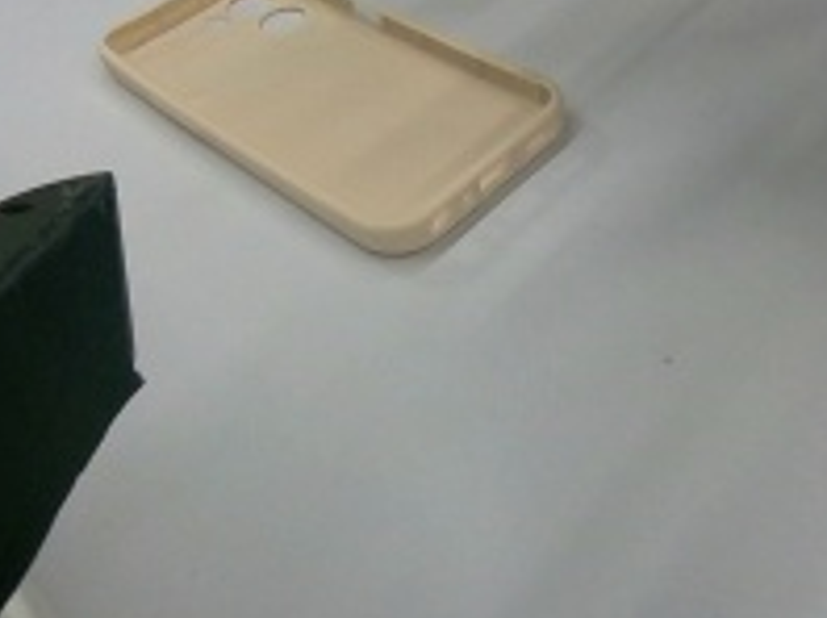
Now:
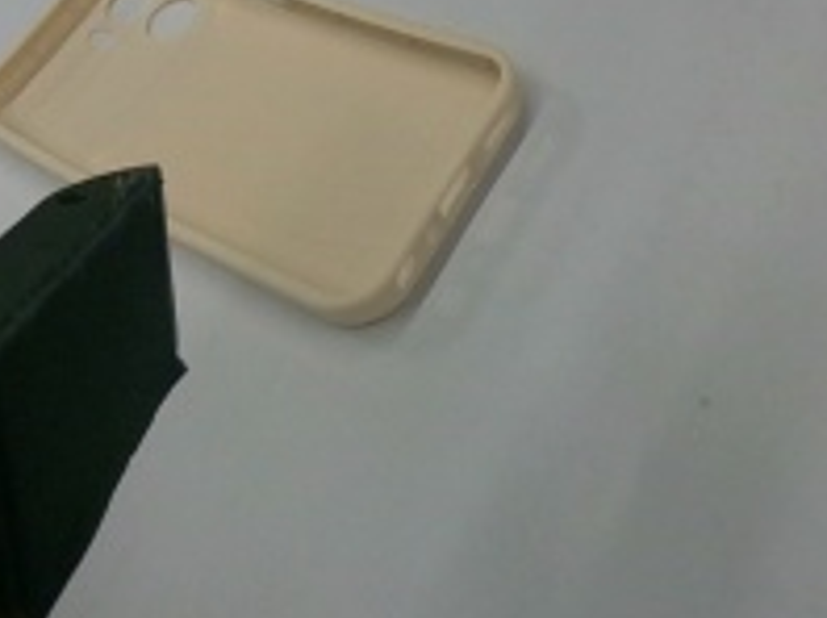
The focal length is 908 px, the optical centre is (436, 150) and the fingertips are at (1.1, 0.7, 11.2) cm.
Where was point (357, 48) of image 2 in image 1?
[433, 65]
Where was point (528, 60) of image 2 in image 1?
[575, 99]
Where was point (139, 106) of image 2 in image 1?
[240, 74]
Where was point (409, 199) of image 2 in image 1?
[453, 170]
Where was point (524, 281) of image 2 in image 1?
[536, 249]
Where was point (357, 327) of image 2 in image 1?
[384, 256]
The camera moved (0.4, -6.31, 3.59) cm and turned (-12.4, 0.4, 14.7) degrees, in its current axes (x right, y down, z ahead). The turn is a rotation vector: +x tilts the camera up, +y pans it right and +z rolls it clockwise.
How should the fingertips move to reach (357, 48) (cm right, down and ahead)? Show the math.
Same point in image 1: (433, 65)
Lens distortion: small
Without the rotation = (433, 65) rotated by (12.4, -0.4, -14.7) degrees = (378, -134)
Shift in y = -134 - 48 = -182 px
Pixels from centre = -134 - 150 = -284 px
Depth = (focal length * move down - pixels from centre * move ahead) / shift = (908 * (-6.31) - (-284) * 3.59) / (-182) = (-5729.48 - (-1019.56)) / (-182) = -4709.92 / (-182) = 25.9 cm
Right of the camera = (x - centre x) * depth / focal length = (357 - 436) * 25.9 / 908 = -2.3 cm
Down from the camera = (y - centre y) * depth / focal length = (48 - 150) * 25.9 / 908 = -2.9 cm
From the fingertips = (right, down, depth) - fingertips = (-2.3, -2.9, 25.9) - (1.1, 0.7, 11.2) = (-3.4, -3.6, 14.7) cm
Is that point where the fingertips would close? no
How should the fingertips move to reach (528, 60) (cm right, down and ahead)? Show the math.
Same point in image 1: (575, 99)
Lens distortion: small
Without the rotation = (575, 99) rotated by (12.4, -0.4, -14.7) degrees = (530, -136)
Shift in y = -136 - 60 = -196 px
Pixels from centre = -136 - 150 = -286 px
Depth = (focal length * move down - pixels from centre * move ahead) / shift = (908 * (-6.31) - (-286) * 3.59) / (-196) = (-5729.48 - (-1026.74)) / (-196) = -4702.74 / (-196) = 24.0 cm
Right of the camera = (x - centre x) * depth / focal length = (528 - 436) * 24.0 / 908 = 2.4 cm
Down from the camera = (y - centre y) * depth / focal length = (60 - 150) * 24.0 / 908 = -2.4 cm
From the fingertips = (right, down, depth) - fingertips = (2.4, -2.4, 24.0) - (1.1, 0.7, 11.2) = (1.3, -3.1, 12.8) cm
Is that point where the fingertips would close? no
